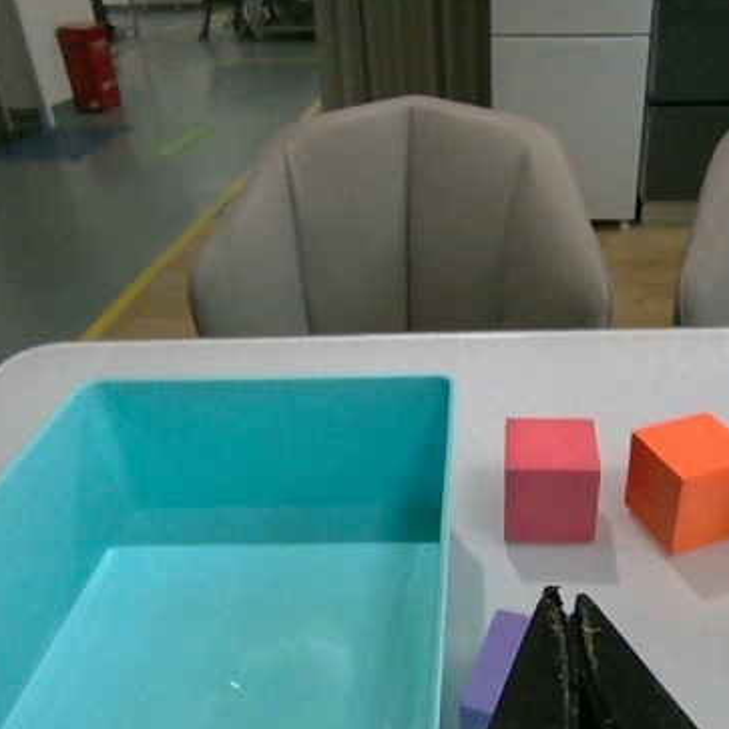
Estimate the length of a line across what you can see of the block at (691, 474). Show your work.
Real size ~ 8.0 cm
Endpoints: (678, 420), (708, 543)
Size in the image = sqrt((708 - 678)**2 + (543 - 420)**2) = 127 px
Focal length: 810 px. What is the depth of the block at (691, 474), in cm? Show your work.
Depth = focal length * real size / size in the image = 810 * 8.0 / 127 = 51.0 cm
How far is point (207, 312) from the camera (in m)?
0.908
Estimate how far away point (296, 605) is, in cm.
47.6
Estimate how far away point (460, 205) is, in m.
0.941
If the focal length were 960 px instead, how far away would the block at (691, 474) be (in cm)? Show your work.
Depth = focal length * real size / size in the image = 960 * 8.0 / 127 = 60.5 cm
